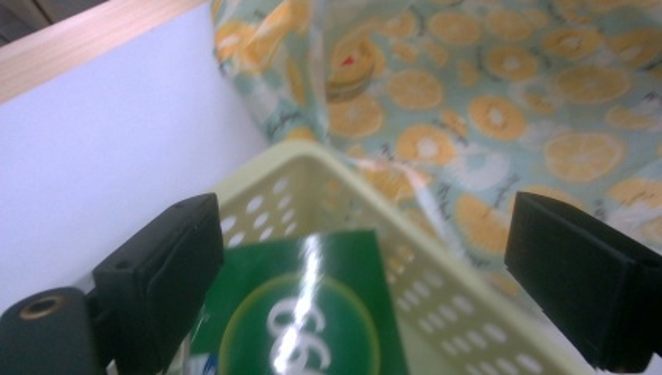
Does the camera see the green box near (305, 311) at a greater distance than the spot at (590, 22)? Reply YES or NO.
NO
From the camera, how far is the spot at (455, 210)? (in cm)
18.5 cm
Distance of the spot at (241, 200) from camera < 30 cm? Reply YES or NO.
YES
